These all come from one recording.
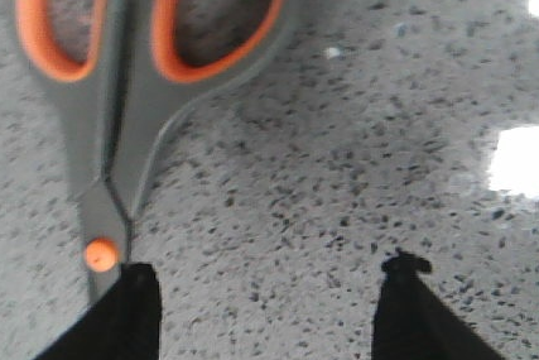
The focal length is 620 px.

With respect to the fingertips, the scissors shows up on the left side of the frame.
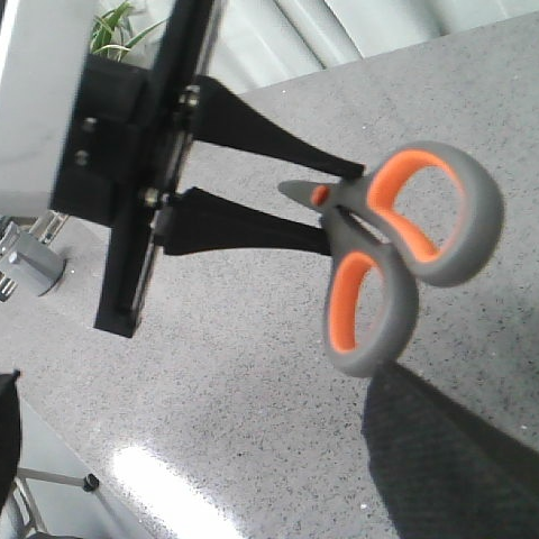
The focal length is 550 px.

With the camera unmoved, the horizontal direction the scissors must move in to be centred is left.
